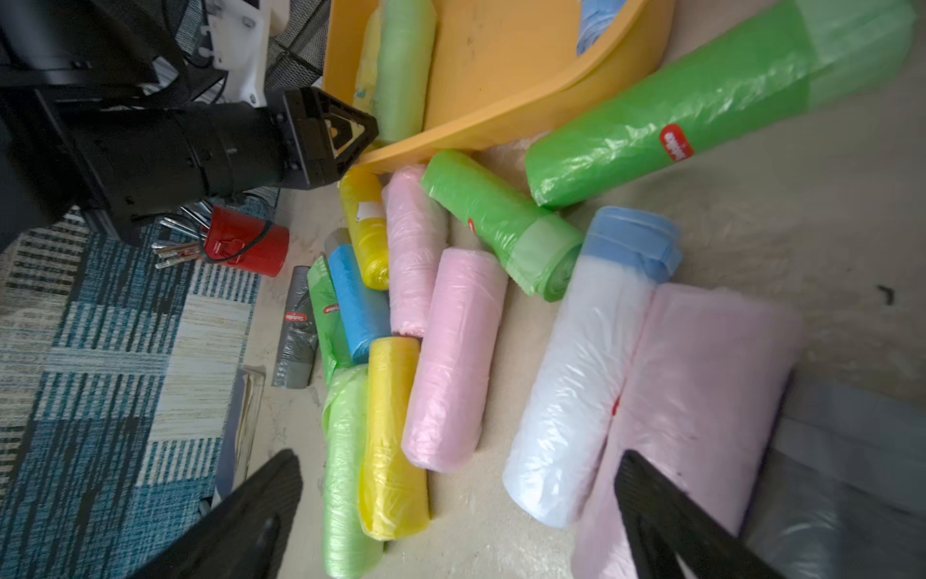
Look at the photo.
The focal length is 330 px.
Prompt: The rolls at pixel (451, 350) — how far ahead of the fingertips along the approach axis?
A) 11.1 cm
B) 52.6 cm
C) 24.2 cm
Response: A

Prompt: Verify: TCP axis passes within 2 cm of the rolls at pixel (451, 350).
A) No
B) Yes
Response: A

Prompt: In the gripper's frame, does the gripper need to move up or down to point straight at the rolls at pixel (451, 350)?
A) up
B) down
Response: B

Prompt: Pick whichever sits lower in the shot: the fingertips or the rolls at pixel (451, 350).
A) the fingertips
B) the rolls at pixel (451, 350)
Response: A

